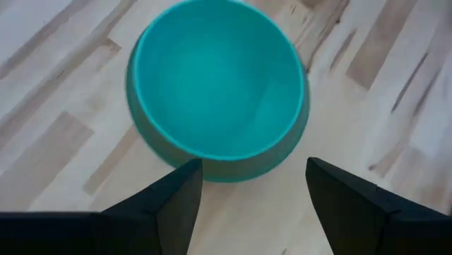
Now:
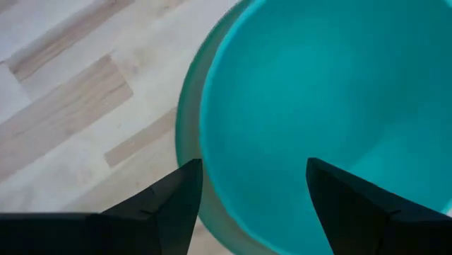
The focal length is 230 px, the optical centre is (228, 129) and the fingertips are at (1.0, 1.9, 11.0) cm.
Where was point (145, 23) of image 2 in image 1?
[88, 80]
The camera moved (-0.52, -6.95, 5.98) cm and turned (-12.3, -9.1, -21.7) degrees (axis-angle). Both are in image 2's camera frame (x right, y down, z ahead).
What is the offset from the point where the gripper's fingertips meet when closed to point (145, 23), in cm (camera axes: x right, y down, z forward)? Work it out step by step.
Match in image 1: (88, 80)
Lens distortion: small
With the camera's turn undone = (88, 80) rotated by (12.3, 9.1, 21.7) degrees = (160, -12)
Parallax in y = -12 - 23 = -35 px
Pixels from centre = -12 - 129 = -141 px
Depth = (focal length * move down - pixels from centre * move ahead) / parallax = (230 * (-6.95) - (-141) * 5.98) / (-35) = (-1598.5 - (-843.18)) / (-35) = -755.32 / (-35) = 21.6 cm
Right of the camera ~ -7.9 cm
Down from the camera ~ -10.1 cm
Offset = (right, down, depth) - fingertips = (-7.9, -10.1, 21.6) - (1.0, 1.9, 11.0) = (-8.9, -12.0, 10.6) cm
If I closed now, would that point be between the fingertips? no
